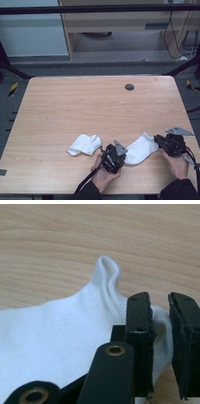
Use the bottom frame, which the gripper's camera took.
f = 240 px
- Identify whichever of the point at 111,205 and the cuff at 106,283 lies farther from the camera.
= point at 111,205
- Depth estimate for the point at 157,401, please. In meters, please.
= 0.115
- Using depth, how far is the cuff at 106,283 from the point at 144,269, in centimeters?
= 3.2
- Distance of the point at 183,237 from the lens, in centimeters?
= 16.8
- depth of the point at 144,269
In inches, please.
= 6.3
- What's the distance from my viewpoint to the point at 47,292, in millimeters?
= 170
